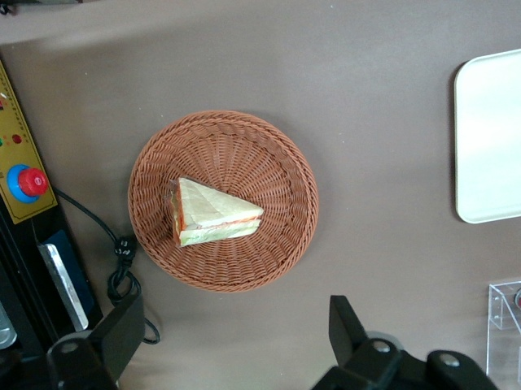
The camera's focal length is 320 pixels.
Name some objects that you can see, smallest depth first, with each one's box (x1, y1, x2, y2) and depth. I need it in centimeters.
wrapped sandwich: [171, 177, 264, 246]; 44.0 cm
black yellow control box: [0, 63, 57, 223]; 45.5 cm
white tray: [454, 50, 521, 223]; 47.6 cm
brown wicker basket: [129, 111, 318, 292]; 50.2 cm
clear acrylic box: [486, 281, 521, 390]; 60.3 cm

